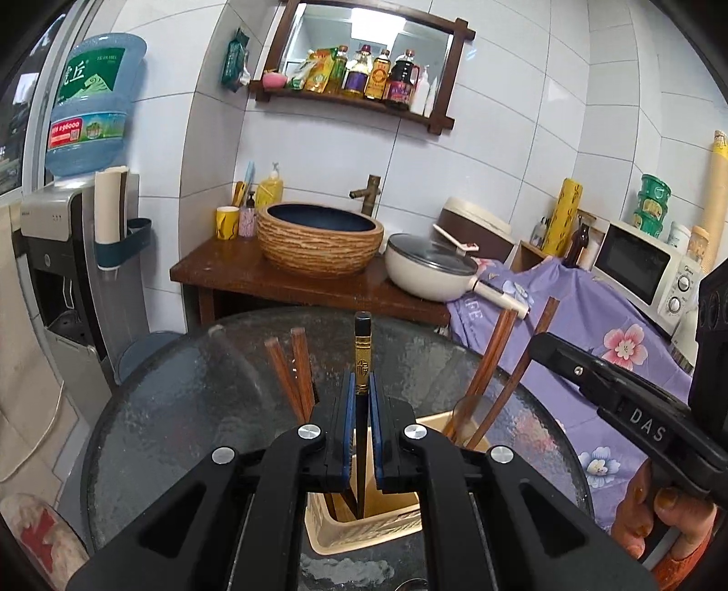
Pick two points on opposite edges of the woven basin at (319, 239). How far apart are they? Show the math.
Physical span ~ 34.9 cm
Opposite edges: (255, 228), (376, 253)
Apparent span = sqrt((376 - 255)**2 + (253 - 228)**2) = 124 px
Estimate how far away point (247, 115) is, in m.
0.826
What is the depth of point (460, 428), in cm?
20.6
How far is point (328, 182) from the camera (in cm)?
99.9
